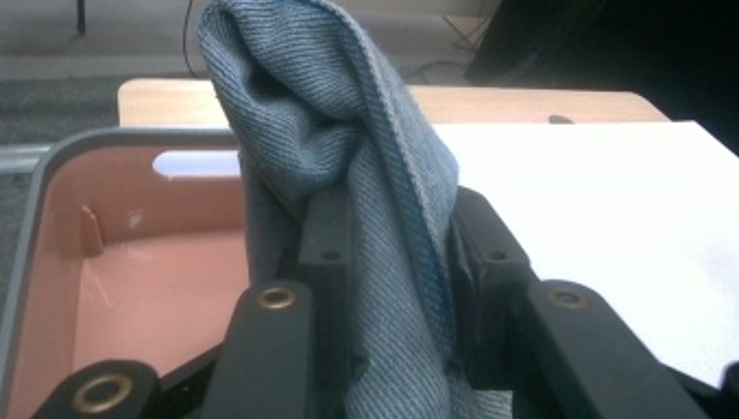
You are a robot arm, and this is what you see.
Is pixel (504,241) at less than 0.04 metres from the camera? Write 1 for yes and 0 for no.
0
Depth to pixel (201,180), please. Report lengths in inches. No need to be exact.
12 inches, roughly.
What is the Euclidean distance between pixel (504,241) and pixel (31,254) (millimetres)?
Roughly 210 millimetres.
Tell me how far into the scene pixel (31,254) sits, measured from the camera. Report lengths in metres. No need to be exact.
Roughly 0.20 metres.
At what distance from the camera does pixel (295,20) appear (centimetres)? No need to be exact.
It's roughly 9 centimetres from the lens.
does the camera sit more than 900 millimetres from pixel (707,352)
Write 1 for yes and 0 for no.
0
